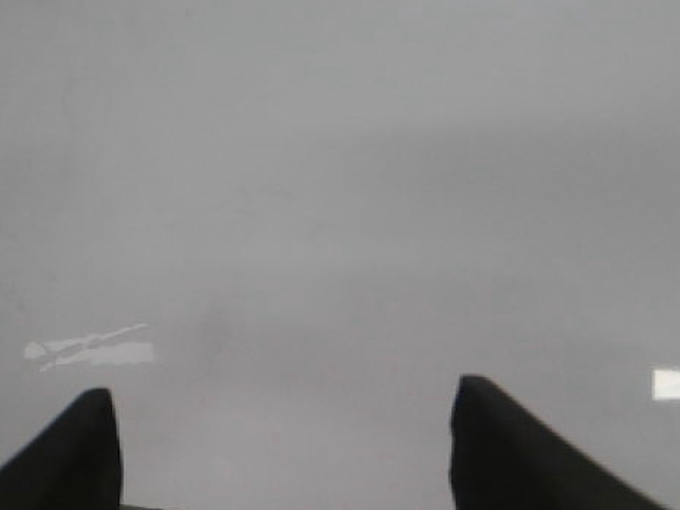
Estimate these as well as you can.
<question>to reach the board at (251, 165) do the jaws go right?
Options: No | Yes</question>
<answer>No</answer>
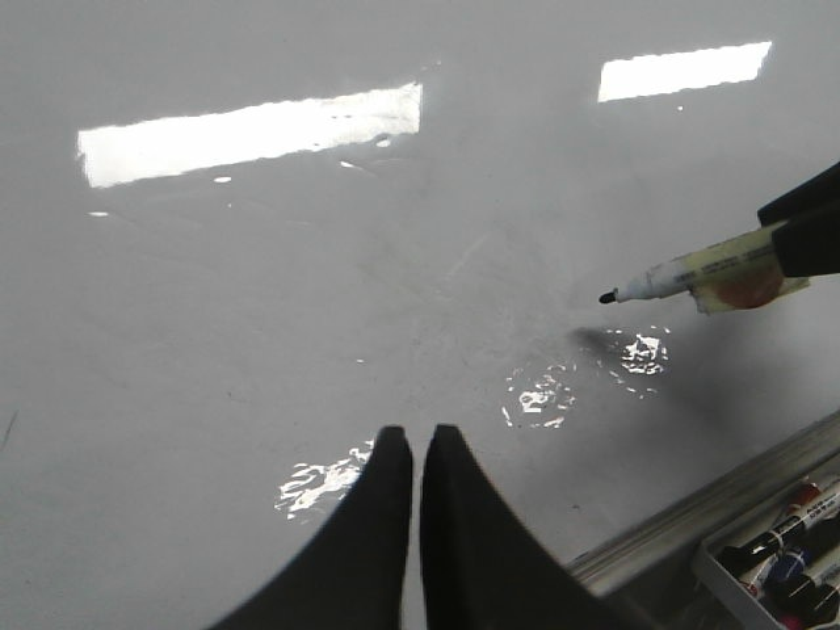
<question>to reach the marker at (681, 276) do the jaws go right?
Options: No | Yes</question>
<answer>Yes</answer>
